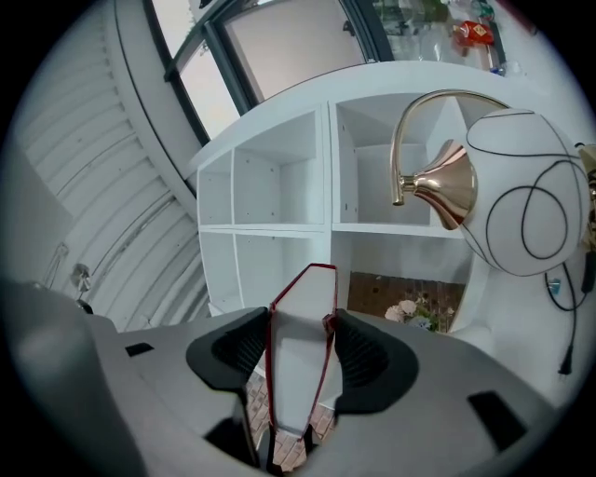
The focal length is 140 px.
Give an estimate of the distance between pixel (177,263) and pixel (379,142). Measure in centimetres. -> They're about 203.4 centimeters apart.
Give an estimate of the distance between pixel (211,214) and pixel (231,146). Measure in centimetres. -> They're about 38.3 centimeters apart.
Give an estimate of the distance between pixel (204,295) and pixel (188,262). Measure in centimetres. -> They're about 51.2 centimeters apart.
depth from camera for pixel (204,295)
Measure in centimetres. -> It's about 124.7 centimeters away.
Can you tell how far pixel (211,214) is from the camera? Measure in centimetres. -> 66.6 centimeters or so.
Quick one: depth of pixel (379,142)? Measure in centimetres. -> The depth is 38.7 centimeters.
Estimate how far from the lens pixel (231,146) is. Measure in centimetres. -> That's 42.7 centimeters.
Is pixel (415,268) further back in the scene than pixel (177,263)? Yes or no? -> no
